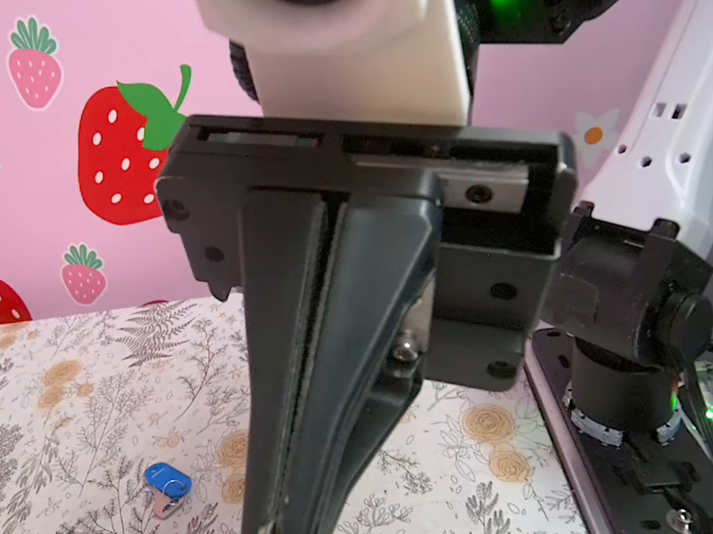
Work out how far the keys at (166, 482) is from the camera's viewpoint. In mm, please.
~436 millimetres

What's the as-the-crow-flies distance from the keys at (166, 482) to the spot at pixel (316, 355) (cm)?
~38.2 centimetres

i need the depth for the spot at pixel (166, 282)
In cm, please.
~74.1 centimetres

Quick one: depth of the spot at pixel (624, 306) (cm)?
~35.0 centimetres

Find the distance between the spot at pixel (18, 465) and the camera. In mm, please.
~477 millimetres

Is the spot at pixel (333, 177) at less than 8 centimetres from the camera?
nope

